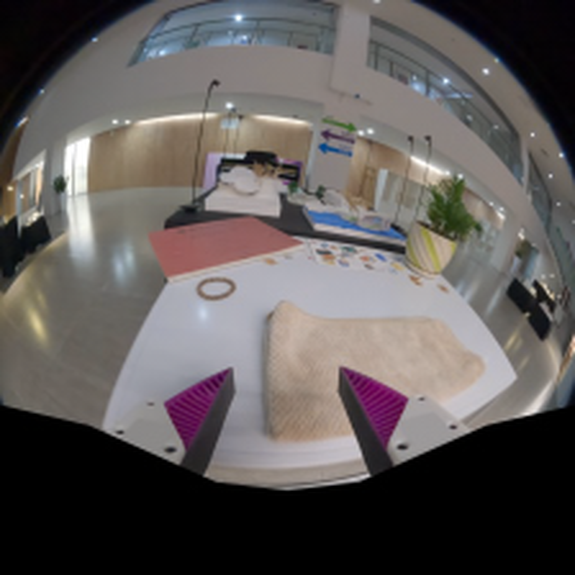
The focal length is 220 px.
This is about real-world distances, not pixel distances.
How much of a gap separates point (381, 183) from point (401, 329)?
19.498 ft

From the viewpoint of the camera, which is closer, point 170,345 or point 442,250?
point 170,345

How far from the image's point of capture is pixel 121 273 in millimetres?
1708

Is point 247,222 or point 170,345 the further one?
point 247,222

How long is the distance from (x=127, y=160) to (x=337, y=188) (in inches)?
219.58

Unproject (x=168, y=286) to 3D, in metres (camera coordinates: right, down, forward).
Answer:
(-0.228, -0.001, 0.385)

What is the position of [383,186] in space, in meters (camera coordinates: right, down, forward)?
(2.517, -2.641, 5.097)

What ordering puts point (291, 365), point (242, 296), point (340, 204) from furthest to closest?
point (340, 204) → point (242, 296) → point (291, 365)

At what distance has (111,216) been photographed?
113.22 inches

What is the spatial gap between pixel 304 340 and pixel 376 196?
6080mm

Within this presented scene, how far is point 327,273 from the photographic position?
0.529m

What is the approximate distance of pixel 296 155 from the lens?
192.35 inches

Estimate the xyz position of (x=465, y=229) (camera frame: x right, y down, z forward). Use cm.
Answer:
(54.5, -17.4, 50.6)

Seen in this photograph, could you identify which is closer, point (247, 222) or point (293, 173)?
point (247, 222)

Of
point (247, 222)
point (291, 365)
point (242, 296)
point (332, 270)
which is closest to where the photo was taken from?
point (291, 365)

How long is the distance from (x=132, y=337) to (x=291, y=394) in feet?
4.705

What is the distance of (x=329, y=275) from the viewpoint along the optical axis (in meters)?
0.520

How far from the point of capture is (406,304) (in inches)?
18.65

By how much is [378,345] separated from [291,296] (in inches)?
7.25

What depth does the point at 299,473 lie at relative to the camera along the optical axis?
165 mm

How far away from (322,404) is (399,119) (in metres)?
4.332

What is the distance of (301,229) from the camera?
2.725 ft

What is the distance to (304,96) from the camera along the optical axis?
98.30 inches
